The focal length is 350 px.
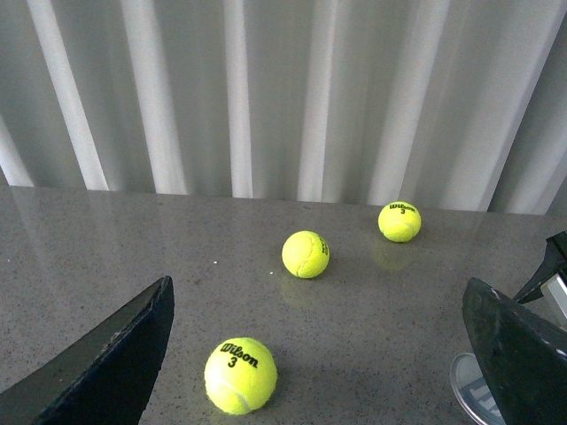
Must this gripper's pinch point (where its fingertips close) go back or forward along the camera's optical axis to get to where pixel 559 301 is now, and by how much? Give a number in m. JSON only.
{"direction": "forward", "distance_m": 0.218}

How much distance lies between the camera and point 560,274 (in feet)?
1.072

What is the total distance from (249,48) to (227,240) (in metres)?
0.306

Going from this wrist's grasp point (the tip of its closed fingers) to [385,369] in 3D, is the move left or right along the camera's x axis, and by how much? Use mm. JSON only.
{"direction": "right", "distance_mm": 105}

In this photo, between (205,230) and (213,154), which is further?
(213,154)

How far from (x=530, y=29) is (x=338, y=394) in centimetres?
59.1

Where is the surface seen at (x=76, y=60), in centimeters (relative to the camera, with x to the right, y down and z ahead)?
(-33.3, -25.4, 56.5)

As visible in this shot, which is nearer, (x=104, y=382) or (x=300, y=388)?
(x=104, y=382)

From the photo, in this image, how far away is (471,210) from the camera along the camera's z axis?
71.7 centimetres

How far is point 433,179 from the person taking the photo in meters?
0.708

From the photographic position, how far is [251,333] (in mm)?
421

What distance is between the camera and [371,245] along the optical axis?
59.3cm

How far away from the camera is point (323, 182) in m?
0.682

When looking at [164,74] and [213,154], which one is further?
[213,154]

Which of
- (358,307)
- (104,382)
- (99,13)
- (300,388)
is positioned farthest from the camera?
(99,13)

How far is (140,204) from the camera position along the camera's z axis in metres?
0.672

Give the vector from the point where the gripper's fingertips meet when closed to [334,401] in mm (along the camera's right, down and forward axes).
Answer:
(43, 163, 251)

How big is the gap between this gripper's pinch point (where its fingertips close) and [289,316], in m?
0.361

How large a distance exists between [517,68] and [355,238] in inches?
14.88

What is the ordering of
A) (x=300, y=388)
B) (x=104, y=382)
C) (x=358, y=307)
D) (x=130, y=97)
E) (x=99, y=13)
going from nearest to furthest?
(x=104, y=382) → (x=300, y=388) → (x=358, y=307) → (x=99, y=13) → (x=130, y=97)

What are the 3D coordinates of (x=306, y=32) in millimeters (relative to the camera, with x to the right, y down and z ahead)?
(38, -292, 555)

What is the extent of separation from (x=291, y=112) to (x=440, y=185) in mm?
339

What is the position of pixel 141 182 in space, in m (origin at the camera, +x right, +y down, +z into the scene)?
(-0.296, -0.072, 0.736)

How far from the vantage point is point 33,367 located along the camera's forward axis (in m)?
0.365

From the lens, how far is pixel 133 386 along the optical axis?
79 millimetres

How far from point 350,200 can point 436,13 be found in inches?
14.11

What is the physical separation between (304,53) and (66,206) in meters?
0.505
